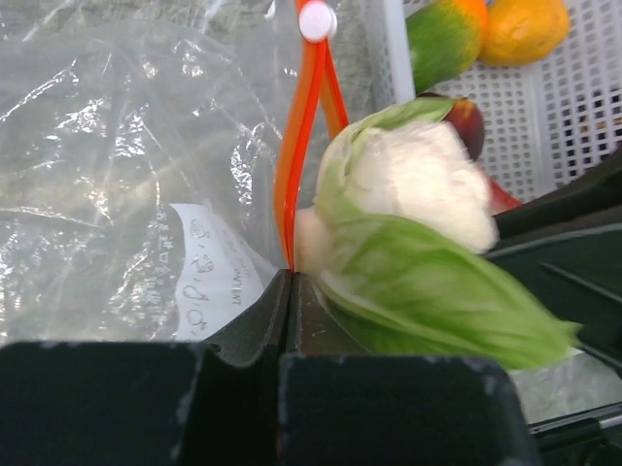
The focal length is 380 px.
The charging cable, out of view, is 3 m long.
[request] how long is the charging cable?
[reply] The charging cable is 3 m long.
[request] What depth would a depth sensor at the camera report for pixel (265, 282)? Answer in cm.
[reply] 33.1 centimetres
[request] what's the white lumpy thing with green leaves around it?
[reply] a cauliflower, maybe a toy one
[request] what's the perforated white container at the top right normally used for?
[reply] It's normally used for holding and carrying loose items such as produce.
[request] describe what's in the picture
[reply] A black gripper is at a leafy cauliflower, with a clear plastic bag with an orange strip on the left and a white basket of fruit at the top right.
